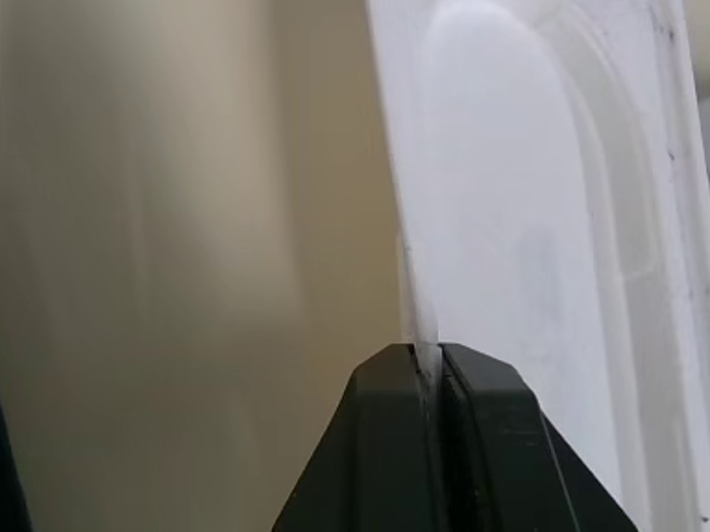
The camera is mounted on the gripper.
Not the pixel distance, the real one: how far is the point at (x=206, y=207) from the point at (x=461, y=78)? Measure in metres.
About 0.056 meters.
I want to know how far the point at (x=653, y=503) is from the camera. Measure in metres.
0.144 meters, roughly.
What's the distance between the point at (x=213, y=374) and the point at (x=653, y=503)? Measure in metres.
Close to 0.092 meters.
If you stretched a string from the point at (x=237, y=207) straight to the point at (x=8, y=63), how long would it be? Measure in metres.
That's roughly 0.045 meters.
